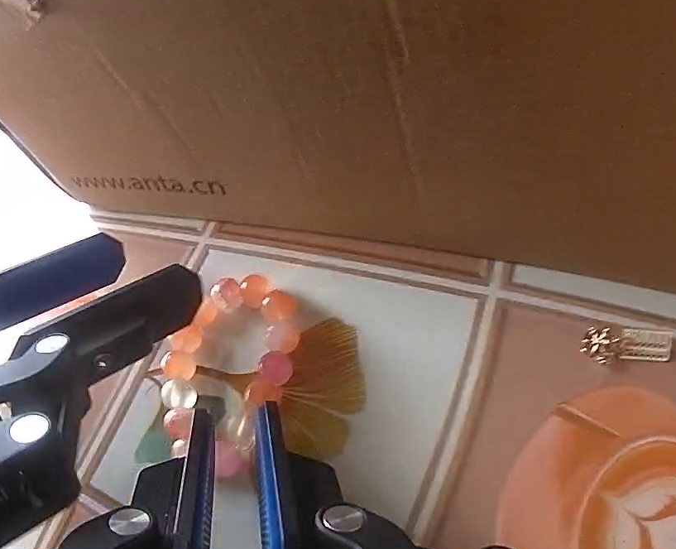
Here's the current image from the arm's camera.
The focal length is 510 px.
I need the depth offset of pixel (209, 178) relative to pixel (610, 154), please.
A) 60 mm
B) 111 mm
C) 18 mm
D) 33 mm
A)
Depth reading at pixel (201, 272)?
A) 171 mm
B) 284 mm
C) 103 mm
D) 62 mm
A)
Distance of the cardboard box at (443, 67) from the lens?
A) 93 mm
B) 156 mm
A)
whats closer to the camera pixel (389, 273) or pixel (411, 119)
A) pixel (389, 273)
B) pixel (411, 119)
B)
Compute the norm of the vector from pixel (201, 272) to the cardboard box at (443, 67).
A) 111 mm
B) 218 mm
A)
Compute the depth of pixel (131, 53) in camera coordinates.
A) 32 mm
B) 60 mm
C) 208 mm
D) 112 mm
D)
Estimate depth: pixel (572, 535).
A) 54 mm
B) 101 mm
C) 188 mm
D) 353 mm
B)
